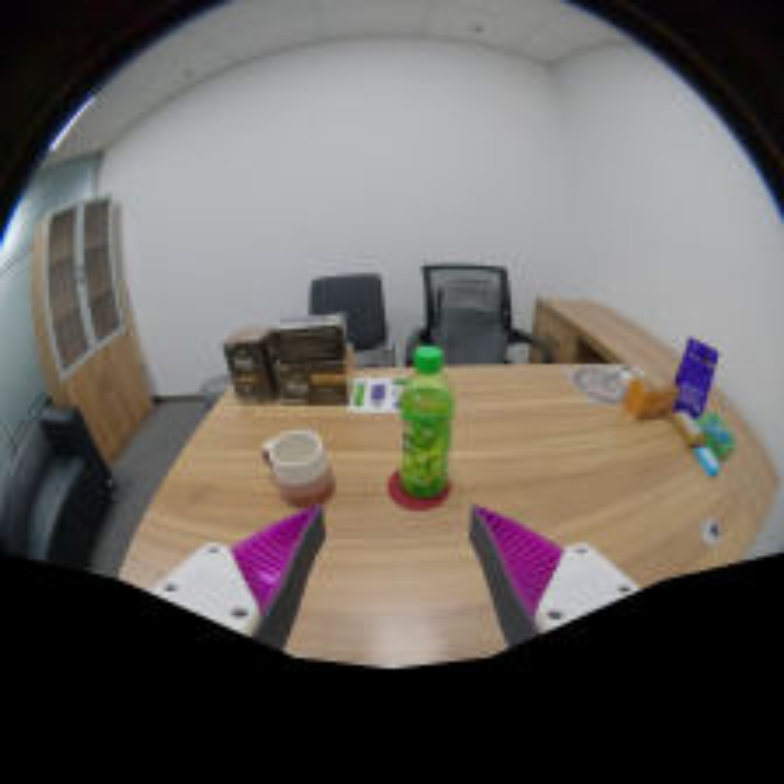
A box must be placed so both the white cup and the green bottle at [428, 397] are to its left in the image. Which one should it sit just beside, the green bottle at [428, 397] or the white cup?
=> the green bottle
If the arm picks up objects in order from the left of the image to the right, which does it grab first, the green bottle at [428, 397] or the white cup?
=> the white cup
